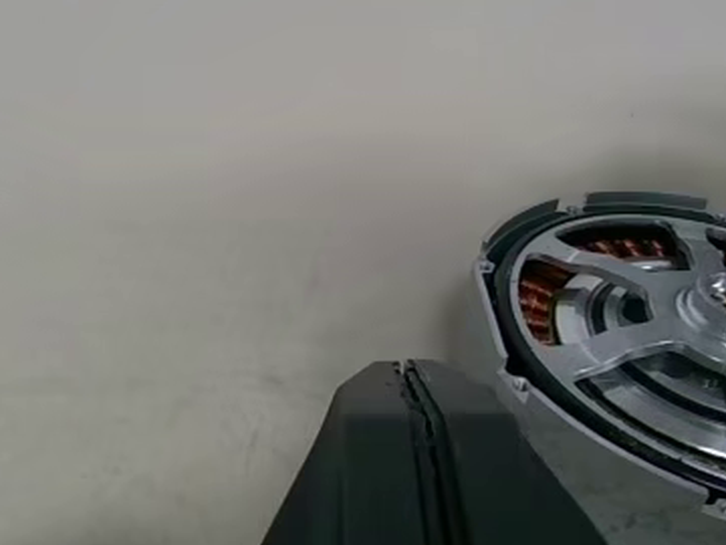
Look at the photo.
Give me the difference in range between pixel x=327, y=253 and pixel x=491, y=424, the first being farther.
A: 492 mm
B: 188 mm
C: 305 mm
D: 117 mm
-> D: 117 mm
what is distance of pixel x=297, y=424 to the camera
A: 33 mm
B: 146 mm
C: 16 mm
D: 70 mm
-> B: 146 mm
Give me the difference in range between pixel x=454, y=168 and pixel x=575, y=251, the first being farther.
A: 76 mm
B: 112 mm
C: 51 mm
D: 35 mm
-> A: 76 mm
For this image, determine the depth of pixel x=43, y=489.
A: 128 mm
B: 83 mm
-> A: 128 mm
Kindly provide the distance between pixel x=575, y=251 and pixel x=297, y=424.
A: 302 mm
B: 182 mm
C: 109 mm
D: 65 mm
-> D: 65 mm
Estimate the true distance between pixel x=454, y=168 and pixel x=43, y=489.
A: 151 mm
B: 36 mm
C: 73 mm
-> A: 151 mm
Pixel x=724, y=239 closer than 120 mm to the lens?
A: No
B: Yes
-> A: No
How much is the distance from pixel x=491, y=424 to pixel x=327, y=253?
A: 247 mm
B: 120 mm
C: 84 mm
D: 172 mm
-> B: 120 mm
